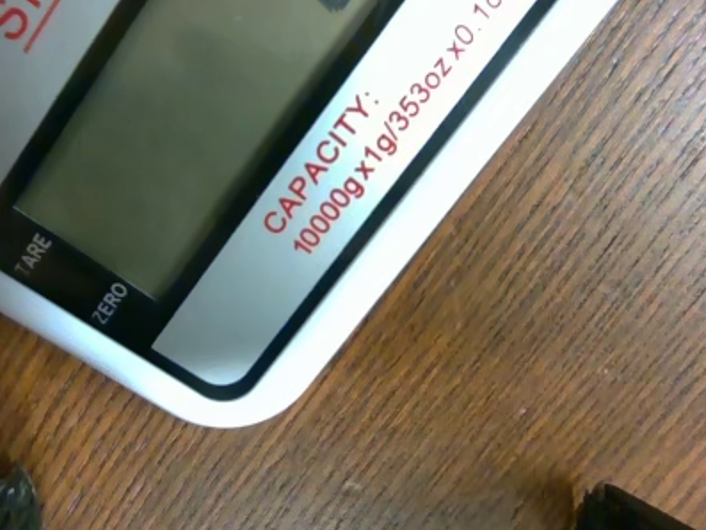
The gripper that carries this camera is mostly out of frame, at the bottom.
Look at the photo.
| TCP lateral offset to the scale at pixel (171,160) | 0.6 inches left. |
